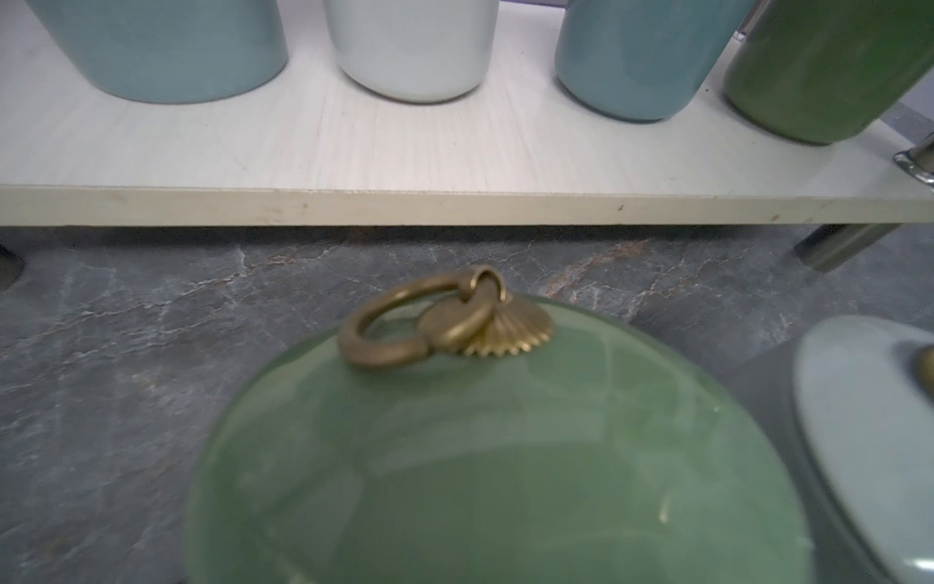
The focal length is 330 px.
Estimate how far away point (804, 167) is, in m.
0.160
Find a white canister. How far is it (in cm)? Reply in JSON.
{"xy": [413, 49], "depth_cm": 12.8}
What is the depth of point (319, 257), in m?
0.173
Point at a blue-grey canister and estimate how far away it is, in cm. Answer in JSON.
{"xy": [637, 53], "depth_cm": 13.9}
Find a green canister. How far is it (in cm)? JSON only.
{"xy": [828, 62], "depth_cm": 14.7}
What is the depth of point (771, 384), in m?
0.084
